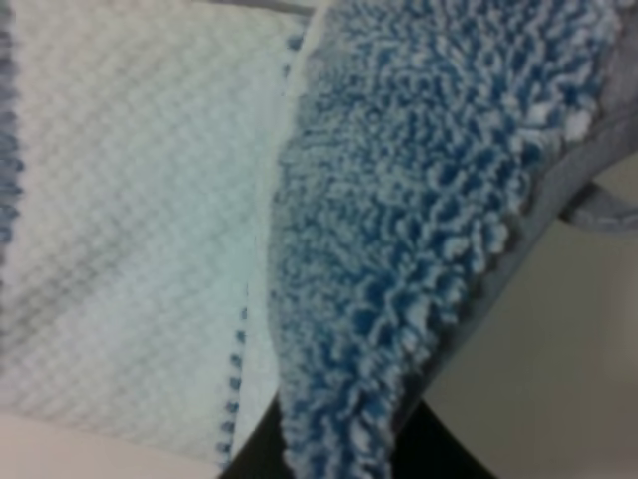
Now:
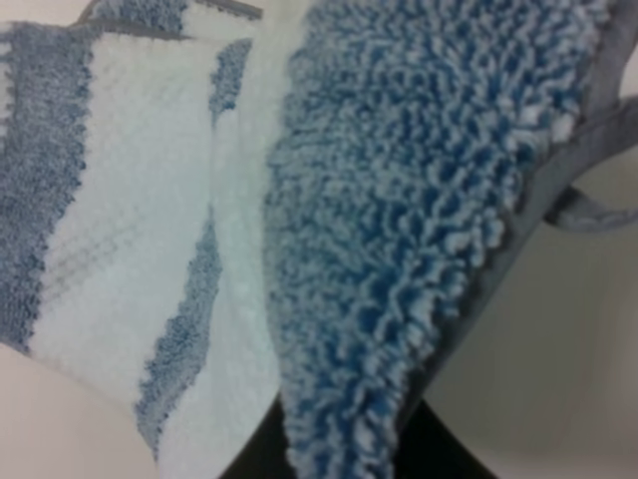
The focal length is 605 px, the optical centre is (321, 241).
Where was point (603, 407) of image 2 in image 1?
out of view
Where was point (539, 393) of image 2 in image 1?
[617, 403]
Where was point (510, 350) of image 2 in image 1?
[573, 349]
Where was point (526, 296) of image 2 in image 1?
[590, 274]
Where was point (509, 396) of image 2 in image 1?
[576, 410]
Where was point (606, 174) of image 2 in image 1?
out of view
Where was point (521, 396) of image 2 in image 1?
[592, 408]
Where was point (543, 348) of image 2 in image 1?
[619, 343]
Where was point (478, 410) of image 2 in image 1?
[535, 430]
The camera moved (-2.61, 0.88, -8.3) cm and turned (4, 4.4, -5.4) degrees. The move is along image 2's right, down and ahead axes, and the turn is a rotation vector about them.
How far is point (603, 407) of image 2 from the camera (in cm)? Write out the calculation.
Same point in image 1: out of view, so can't triangulate
Estimated depth ≈ 32.2 cm
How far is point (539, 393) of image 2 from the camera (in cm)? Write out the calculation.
Same point in image 1: (617, 403)
Lens distortion: small
With the camera's turn undone = (617, 403) rotated by (-4, -4.4, 5.4) degrees = (549, 468)
Shift in y = 468 − 393 = 75 px
Pixels from centre = 468 − 241 = 227 px
Depth = (focal length × move down − pixels from centre × move ahead) / shift = (605 × 0.88 − 227 × (-8.3)) / 75 = (532.4 − (-1884.1)) / 75 = 2416.5 / 75 = 32.2 cm
